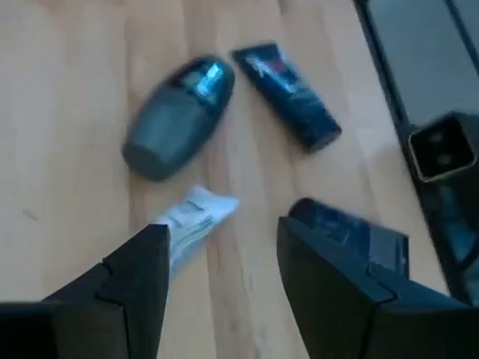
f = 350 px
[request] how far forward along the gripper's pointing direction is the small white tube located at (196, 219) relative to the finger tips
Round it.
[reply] 8 cm
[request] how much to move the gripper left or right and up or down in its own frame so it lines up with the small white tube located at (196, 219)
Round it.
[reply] 1 cm to the left and 4 cm down
